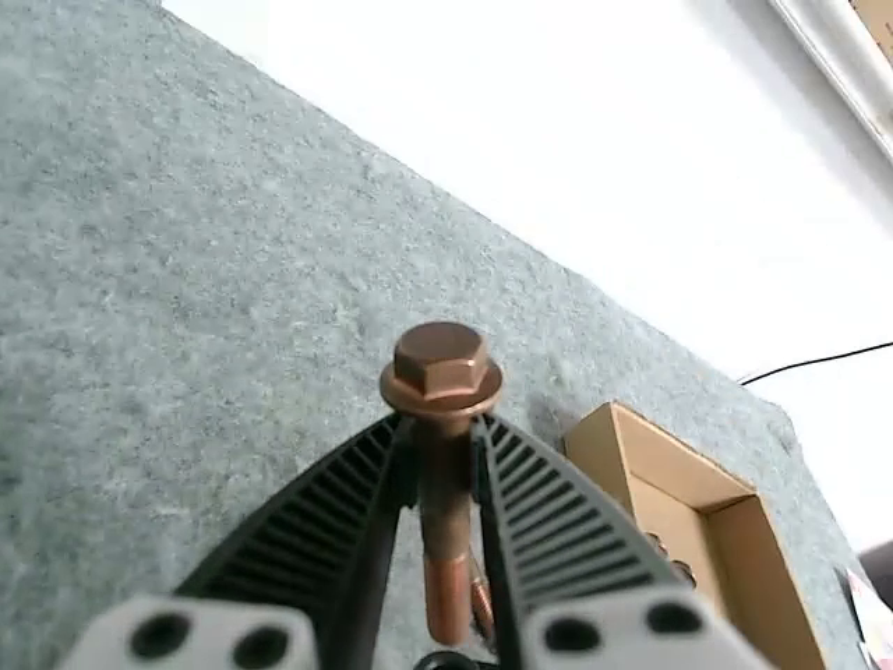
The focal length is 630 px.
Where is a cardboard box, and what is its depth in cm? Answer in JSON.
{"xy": [708, 517], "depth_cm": 45.1}
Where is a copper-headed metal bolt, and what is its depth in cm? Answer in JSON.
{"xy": [441, 380], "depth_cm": 11.3}
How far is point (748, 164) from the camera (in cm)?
51.3
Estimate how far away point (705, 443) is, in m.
0.564
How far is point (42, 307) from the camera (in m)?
0.212
